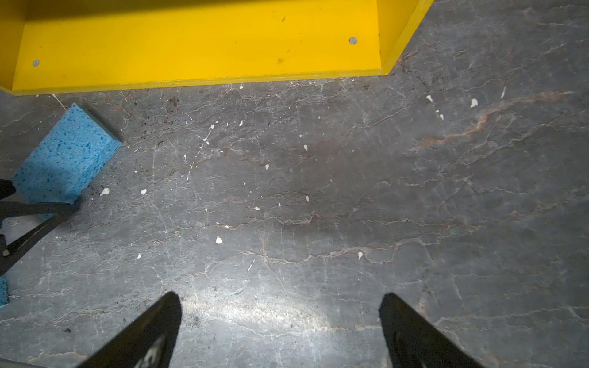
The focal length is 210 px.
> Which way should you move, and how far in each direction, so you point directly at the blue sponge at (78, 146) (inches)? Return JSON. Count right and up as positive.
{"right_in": -10.0, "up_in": 0.6}
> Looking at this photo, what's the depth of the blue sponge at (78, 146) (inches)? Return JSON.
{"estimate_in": 9.9}
